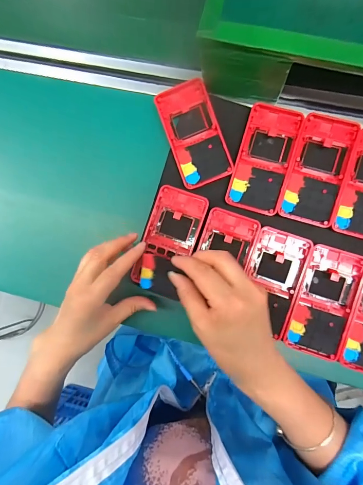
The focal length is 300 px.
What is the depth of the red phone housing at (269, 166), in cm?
35.2
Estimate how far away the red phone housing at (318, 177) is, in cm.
34.3
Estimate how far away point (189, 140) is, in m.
0.35
